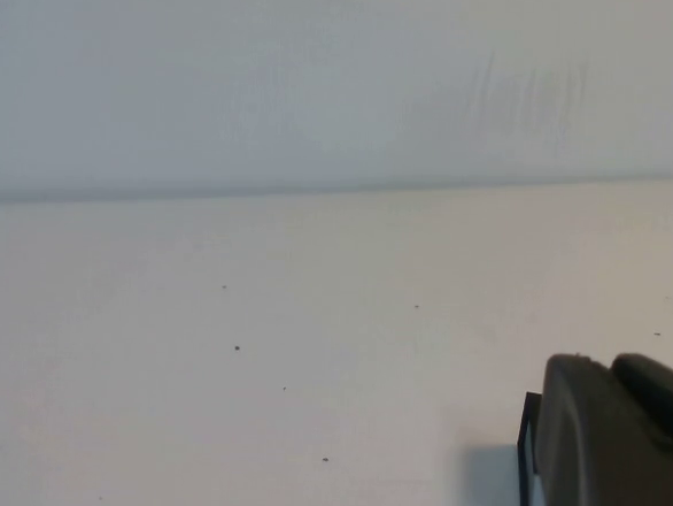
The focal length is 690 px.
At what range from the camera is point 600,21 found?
0.63 metres

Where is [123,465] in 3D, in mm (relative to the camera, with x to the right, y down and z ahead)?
(-122, 121, 398)

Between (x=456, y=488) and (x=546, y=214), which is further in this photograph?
(x=546, y=214)

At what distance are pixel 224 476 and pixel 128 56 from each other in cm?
40.8

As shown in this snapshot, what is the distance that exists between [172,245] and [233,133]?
0.12m

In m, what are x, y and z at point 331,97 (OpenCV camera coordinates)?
(-0.005, -0.148, 0.659)

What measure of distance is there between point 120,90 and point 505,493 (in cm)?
48.8

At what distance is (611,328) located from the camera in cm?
49.7

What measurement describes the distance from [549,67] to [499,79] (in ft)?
0.15

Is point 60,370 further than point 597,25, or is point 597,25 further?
point 597,25

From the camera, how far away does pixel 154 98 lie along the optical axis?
0.65 meters

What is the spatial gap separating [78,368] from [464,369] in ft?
0.87

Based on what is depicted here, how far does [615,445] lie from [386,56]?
59.1 cm

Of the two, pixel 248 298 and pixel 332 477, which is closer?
pixel 332 477

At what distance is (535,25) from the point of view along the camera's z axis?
633 mm

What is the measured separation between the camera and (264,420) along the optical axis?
43.1 centimetres

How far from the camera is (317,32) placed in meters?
0.63

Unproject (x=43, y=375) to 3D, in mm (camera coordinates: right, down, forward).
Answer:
(-199, 83, 474)

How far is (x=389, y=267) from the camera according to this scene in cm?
60.2

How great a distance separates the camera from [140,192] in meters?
0.70

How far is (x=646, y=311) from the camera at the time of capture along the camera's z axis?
0.52 m
